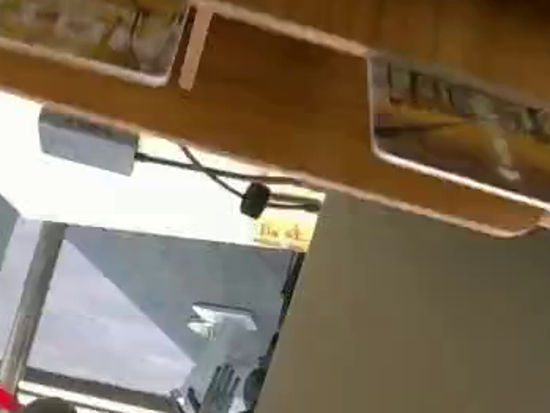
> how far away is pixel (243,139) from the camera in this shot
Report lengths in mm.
183 millimeters.
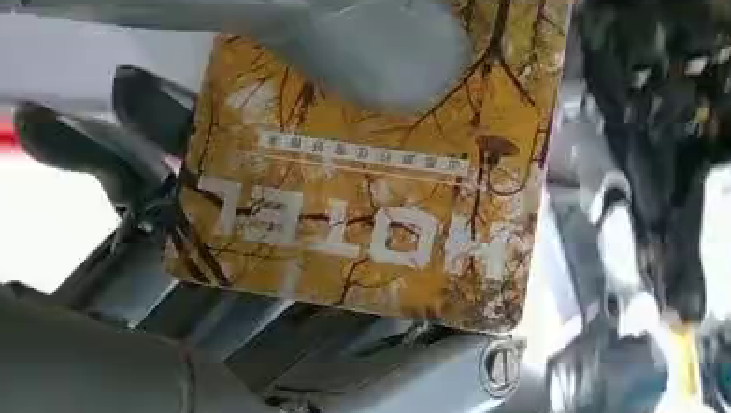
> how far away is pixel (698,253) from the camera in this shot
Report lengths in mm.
1927 millimeters.
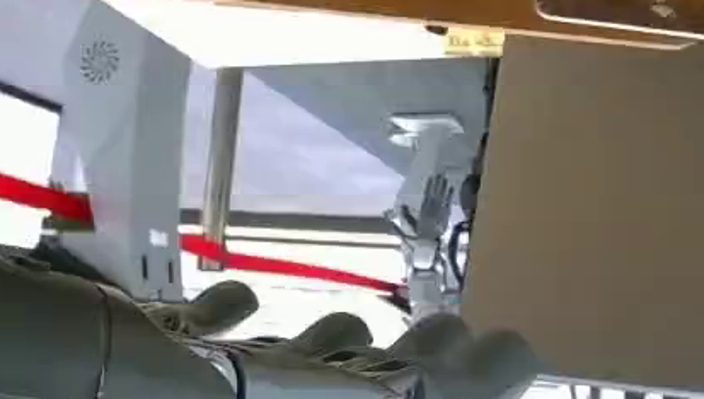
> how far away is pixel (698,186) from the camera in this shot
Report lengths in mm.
300 millimeters.
